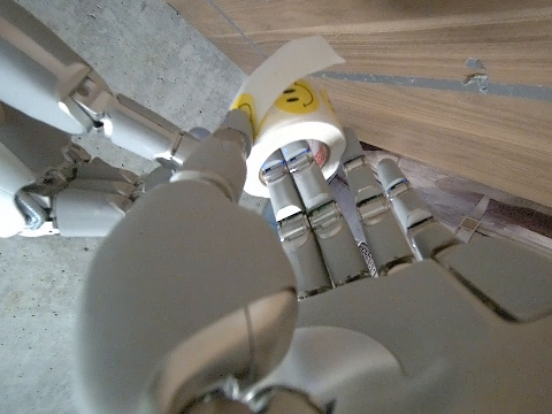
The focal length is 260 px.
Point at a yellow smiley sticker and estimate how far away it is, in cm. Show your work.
Pixel: (296, 101)
Edges: (285, 89), (308, 111)
Size in pixels = sqrt((308 - 285)^2 + (111 - 89)^2) = 32 px
True size: about 1.8 cm
Distance = focal length * true size / size in pixels = 260 * 1.8 / 32 = 14.6 cm
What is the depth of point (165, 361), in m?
0.036
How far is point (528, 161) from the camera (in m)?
0.322
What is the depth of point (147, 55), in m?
0.586
